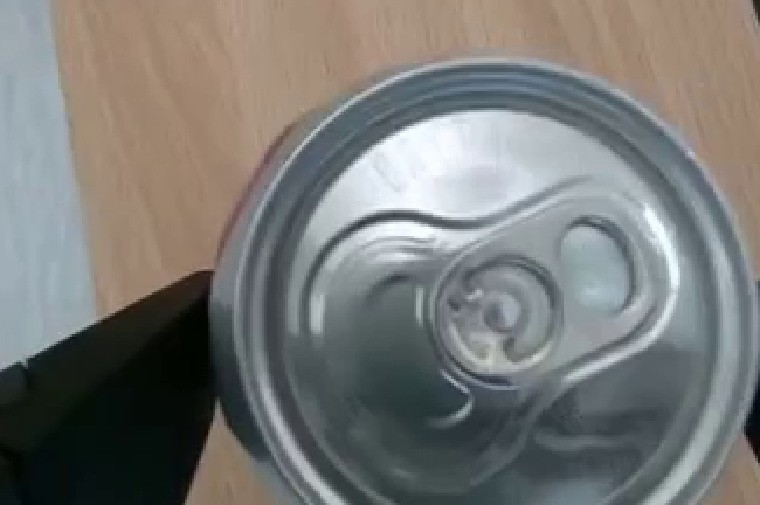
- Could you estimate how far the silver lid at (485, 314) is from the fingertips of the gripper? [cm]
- 2.4 cm
